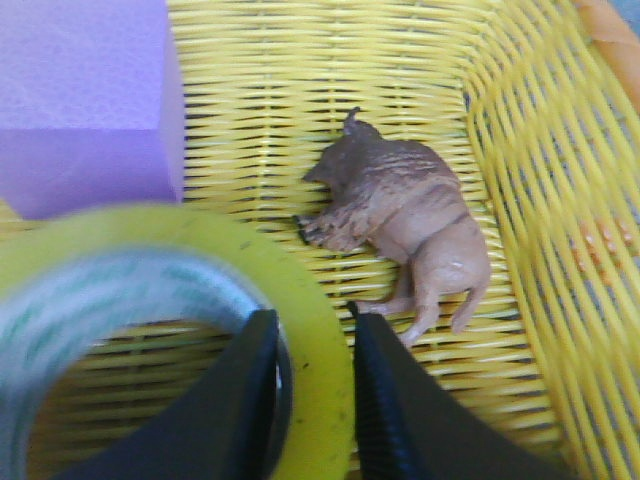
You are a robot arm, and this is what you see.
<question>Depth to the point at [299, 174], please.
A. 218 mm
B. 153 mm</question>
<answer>A</answer>
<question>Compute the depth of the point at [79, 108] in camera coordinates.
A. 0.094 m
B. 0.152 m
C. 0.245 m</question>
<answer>B</answer>
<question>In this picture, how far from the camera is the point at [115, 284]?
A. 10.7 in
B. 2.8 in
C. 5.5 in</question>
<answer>C</answer>
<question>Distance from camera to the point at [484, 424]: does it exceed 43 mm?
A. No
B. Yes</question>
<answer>B</answer>
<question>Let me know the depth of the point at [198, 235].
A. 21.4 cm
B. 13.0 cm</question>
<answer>B</answer>
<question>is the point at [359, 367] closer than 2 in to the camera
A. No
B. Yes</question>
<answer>A</answer>
